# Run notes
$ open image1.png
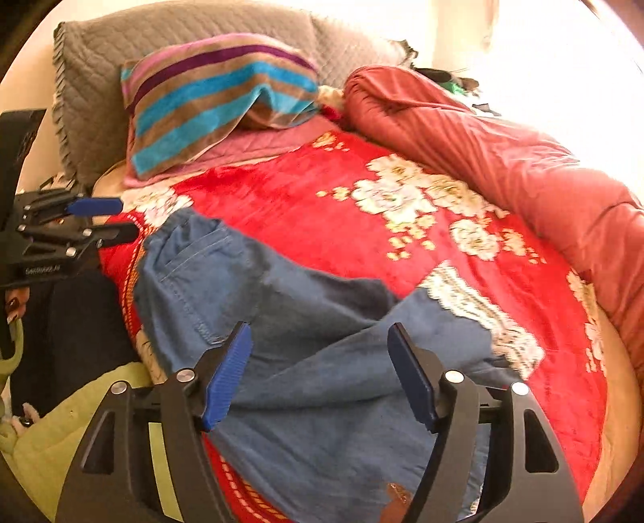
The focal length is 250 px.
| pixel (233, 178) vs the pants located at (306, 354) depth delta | 247 mm |
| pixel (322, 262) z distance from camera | 312 mm |
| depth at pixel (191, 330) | 210 mm |
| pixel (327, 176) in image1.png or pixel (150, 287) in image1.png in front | Pixel (150, 287) in image1.png |
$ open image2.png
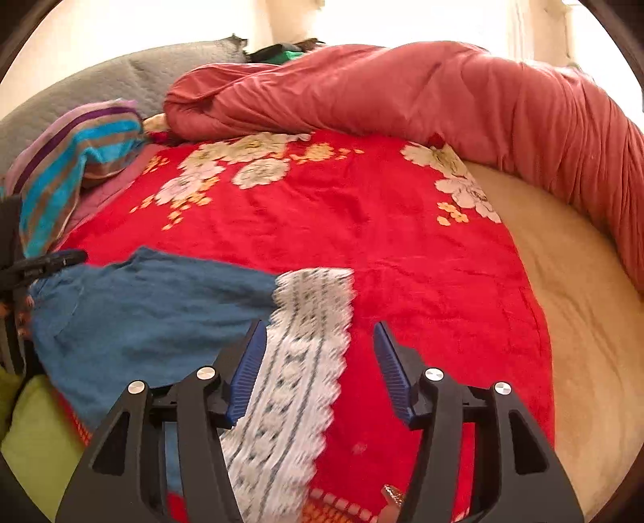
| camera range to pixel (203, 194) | 394 mm |
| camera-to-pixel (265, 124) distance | 565 mm |
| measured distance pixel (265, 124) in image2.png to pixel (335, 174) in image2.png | 330 mm |
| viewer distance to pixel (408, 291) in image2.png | 205 mm |
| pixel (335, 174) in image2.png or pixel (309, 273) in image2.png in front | Pixel (309, 273) in image2.png |
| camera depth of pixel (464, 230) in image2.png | 252 mm |
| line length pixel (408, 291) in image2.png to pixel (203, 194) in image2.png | 373 mm |
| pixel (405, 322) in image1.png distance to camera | 228 mm |
